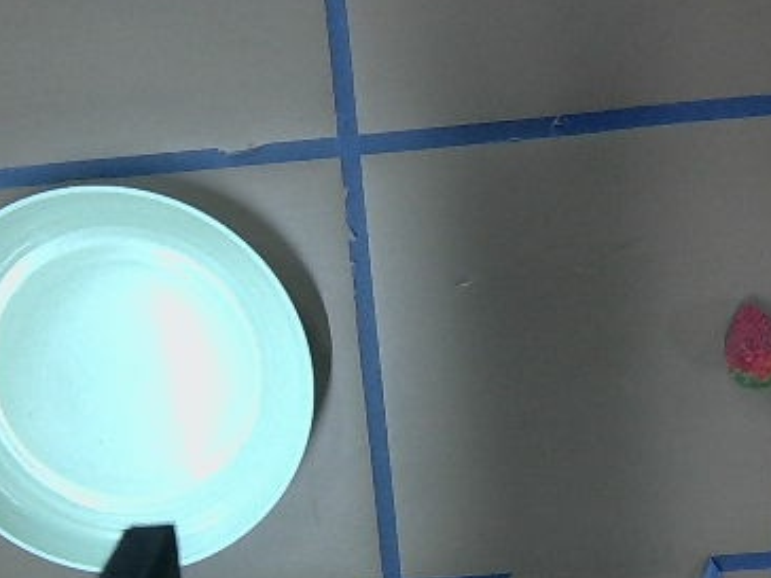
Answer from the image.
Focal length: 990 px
1. From the camera's view, to sweep the strawberry near (757, 339) away from the gripper, do you sweep to the left?
no
2. If this photo were flipped top-to-bottom, on which side of centre would the plate near (113, 365) be: right or left?
left
